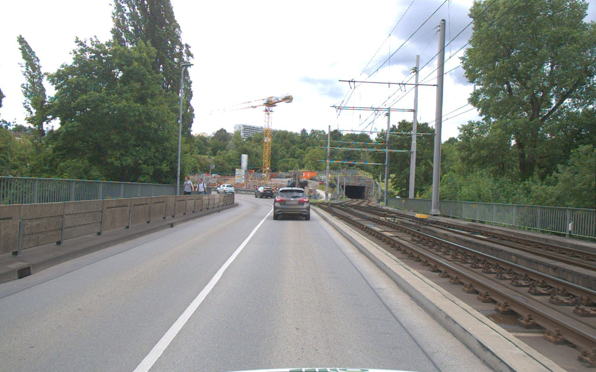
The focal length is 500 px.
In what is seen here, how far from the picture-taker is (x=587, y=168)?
3940 centimetres

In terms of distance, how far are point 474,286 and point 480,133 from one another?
51.1 meters

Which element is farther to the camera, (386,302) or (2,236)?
(2,236)

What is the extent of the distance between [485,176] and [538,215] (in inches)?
1239

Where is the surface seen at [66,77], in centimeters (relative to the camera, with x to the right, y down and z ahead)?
(-1450, -617, 3070)

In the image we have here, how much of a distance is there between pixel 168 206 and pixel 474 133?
44.8 meters

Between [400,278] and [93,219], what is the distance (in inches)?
287

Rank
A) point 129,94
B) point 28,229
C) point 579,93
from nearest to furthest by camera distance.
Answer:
1. point 28,229
2. point 129,94
3. point 579,93

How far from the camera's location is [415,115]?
141 ft

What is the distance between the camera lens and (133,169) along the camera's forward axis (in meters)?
33.2

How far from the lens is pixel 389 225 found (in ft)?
72.7

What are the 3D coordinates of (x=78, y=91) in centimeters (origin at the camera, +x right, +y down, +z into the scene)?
(-1345, -524, 3000)

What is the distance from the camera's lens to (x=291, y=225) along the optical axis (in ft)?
65.5

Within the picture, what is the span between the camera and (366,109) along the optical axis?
43505 millimetres

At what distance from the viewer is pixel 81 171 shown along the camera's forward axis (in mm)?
29937

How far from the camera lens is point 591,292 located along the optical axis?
748cm

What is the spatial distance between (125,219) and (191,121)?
122ft

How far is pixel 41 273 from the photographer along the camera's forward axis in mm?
8259

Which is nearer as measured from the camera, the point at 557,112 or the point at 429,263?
the point at 429,263

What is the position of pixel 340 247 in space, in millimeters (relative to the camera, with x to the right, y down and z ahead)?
(964, 1574, 12770)

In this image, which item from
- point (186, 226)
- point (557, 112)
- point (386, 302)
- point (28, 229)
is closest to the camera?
point (386, 302)

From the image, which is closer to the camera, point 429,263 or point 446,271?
point 446,271

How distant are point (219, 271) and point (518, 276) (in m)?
5.43
